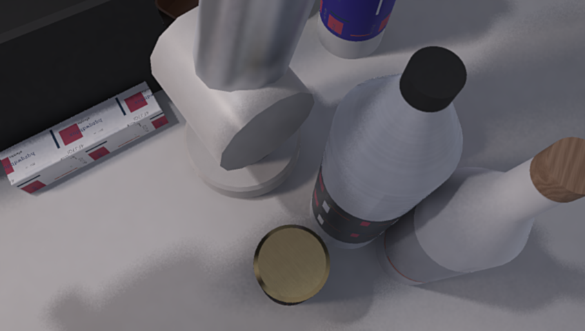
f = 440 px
Which of the box @ (82,138) and the bottle @ (388,148) is the camera farther from?
The box.
What's the camera depth reading for point (163,63)? (in centimeters)
37.7 cm.
How much depth separates point (316,243) from point (92,161)? (in centimeters)
14.3 cm.
Would you say point (98,108) is behind the can @ (291,264), depth-wise, from the camera's view? Write 1 for yes and 0 for no.
1
